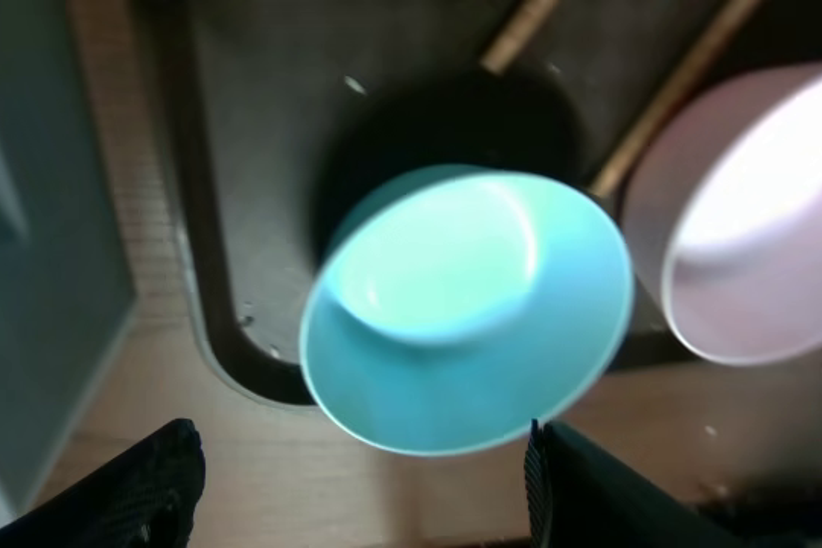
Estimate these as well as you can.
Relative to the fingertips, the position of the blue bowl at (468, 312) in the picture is higher.
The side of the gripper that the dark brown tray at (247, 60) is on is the left.
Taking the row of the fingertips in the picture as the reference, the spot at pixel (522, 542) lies below it.
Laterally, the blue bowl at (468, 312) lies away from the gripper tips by 2 inches right.
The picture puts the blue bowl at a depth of 9 inches.
